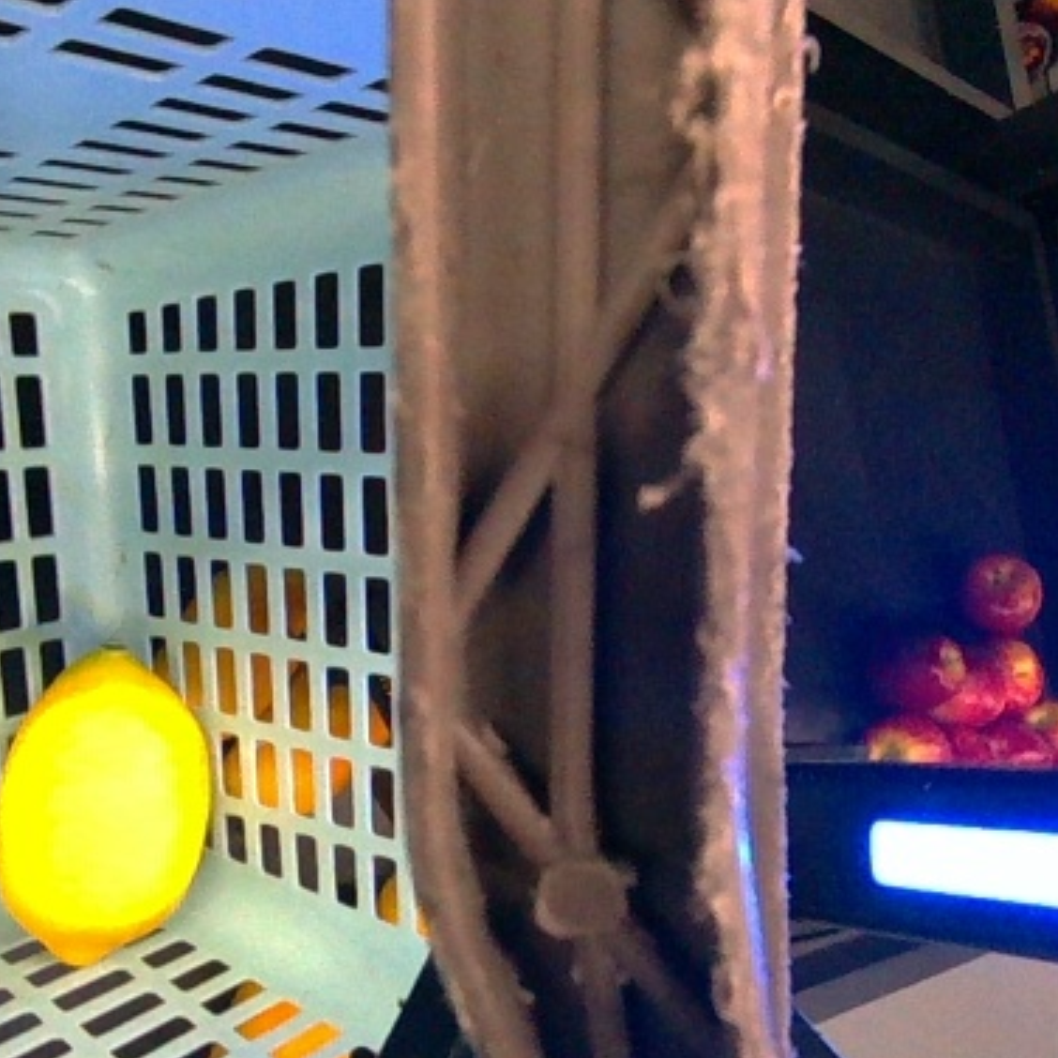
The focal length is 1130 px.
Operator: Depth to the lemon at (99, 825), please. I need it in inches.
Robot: 12.7
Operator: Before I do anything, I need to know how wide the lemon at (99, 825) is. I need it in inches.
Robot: 2.5
